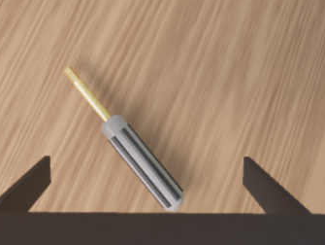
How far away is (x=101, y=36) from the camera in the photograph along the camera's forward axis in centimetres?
16.8

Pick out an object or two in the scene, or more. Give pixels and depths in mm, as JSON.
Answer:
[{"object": "screwdriver", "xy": [134, 151], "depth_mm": 157}]

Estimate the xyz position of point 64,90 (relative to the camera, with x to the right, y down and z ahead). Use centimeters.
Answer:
(-6.4, -2.1, 16.4)

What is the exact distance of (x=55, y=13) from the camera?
162 mm

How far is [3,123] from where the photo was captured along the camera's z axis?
0.515 ft

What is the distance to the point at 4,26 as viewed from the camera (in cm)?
15.6

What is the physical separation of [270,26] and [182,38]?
0.221ft

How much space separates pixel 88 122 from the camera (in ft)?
0.546

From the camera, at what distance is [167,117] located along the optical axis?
17.6 cm

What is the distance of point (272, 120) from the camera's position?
19.0 centimetres

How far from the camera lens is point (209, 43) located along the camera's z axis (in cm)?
18.2

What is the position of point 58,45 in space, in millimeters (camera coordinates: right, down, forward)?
(-69, -51, 163)
